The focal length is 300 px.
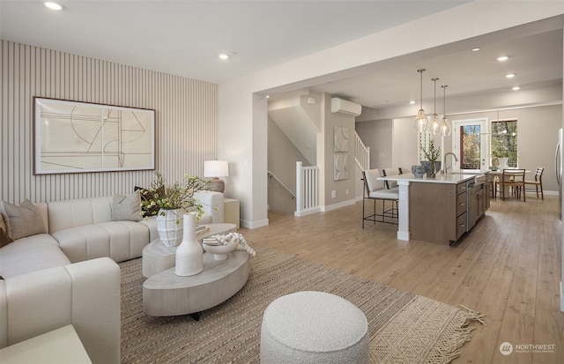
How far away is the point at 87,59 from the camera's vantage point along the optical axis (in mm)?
3855

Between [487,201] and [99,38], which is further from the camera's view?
[487,201]

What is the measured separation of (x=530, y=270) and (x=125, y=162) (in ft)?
16.3

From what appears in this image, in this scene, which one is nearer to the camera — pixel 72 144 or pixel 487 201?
pixel 72 144

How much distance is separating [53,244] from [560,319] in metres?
4.12

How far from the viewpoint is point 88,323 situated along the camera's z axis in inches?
53.6

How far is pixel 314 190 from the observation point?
249 inches

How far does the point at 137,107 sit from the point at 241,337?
3608 millimetres

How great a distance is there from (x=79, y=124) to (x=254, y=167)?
2407 millimetres

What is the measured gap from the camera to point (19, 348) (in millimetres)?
1107

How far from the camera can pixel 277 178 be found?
677cm

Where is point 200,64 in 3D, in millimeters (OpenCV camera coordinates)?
(-1139, -1638, 4215)

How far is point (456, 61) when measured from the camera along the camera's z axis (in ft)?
14.3

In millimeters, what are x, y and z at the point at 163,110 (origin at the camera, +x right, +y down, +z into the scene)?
(-1809, -1089, 4602)

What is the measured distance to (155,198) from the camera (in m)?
2.57

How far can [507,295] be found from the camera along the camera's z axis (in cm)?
249

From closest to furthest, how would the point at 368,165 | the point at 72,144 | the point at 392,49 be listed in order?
1. the point at 392,49
2. the point at 72,144
3. the point at 368,165

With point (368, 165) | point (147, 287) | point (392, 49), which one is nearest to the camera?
point (147, 287)

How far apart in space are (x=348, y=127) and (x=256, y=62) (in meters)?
3.61

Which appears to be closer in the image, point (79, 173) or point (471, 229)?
point (79, 173)

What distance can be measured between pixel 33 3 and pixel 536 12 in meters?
4.06

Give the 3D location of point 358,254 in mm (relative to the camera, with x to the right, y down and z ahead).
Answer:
(908, 860, 3590)

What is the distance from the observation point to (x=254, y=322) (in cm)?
212
